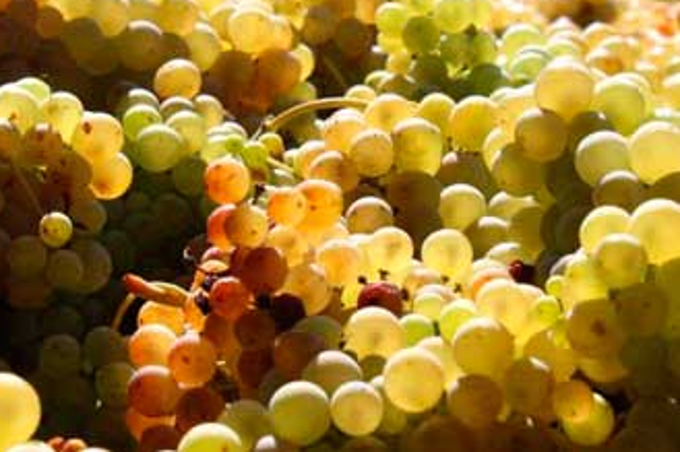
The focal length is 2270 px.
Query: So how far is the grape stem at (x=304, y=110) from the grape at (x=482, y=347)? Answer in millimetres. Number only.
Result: 160
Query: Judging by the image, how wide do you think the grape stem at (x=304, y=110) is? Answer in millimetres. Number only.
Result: 3
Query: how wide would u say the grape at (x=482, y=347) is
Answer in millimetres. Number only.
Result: 14
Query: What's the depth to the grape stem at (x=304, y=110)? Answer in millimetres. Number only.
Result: 672
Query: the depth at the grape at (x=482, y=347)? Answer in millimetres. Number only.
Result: 526
